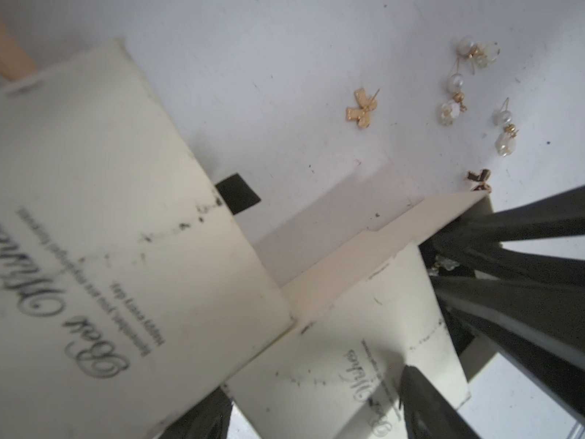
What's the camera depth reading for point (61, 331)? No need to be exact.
~2 inches.
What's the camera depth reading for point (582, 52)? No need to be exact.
~7 inches.
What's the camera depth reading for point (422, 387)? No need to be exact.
~3 inches.
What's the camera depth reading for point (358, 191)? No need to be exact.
~5 inches.
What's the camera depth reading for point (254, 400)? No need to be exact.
~3 inches.
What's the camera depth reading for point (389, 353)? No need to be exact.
~4 inches.
